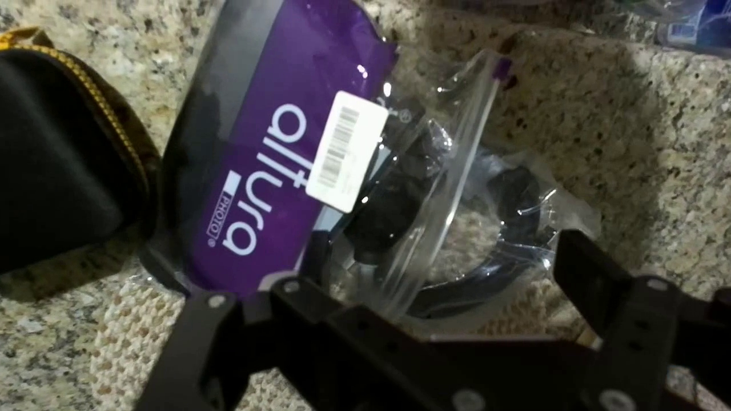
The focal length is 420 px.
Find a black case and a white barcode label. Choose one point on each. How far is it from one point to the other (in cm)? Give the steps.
Black case: at (80, 158), depth ≈ 19.2 cm
White barcode label: at (356, 119), depth ≈ 18.8 cm
Gap in the image plane ≈ 12.8 cm
Depth gap = 19.2 - 18.8 = 0.4 cm
Distance = √(gap in the image plane² + depth gap²) = √(12.8² + 0.4²) = 12.8 cm
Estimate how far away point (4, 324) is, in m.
0.275
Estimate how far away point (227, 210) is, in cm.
21.5
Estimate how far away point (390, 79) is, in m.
0.188
